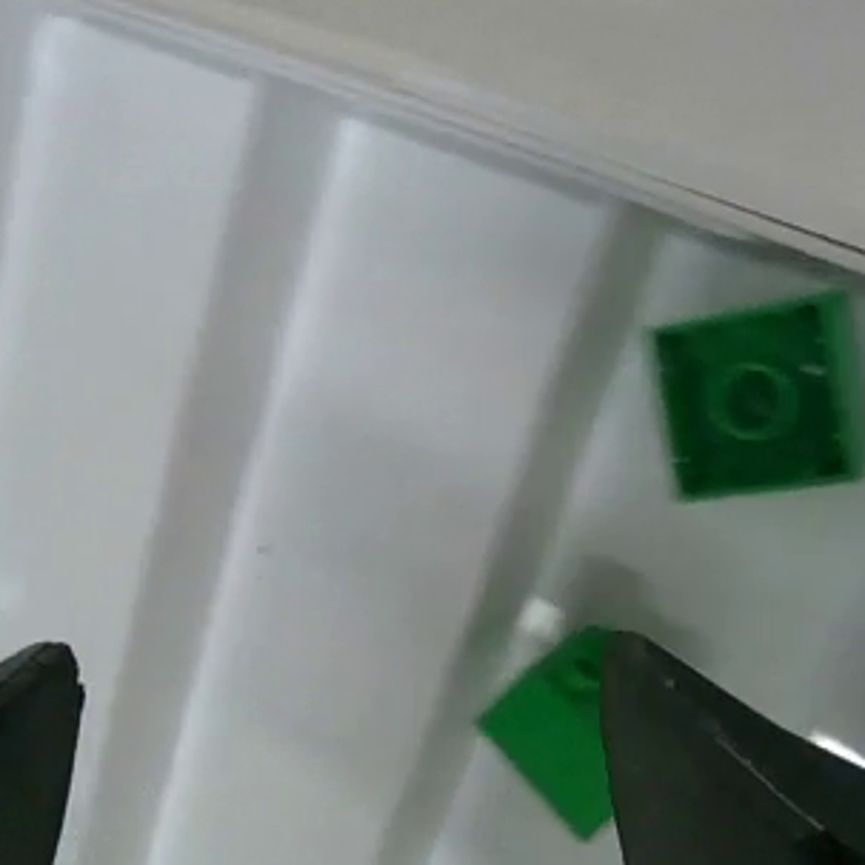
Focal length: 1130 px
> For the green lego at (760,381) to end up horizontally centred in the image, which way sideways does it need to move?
left
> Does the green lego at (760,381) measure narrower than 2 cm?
no
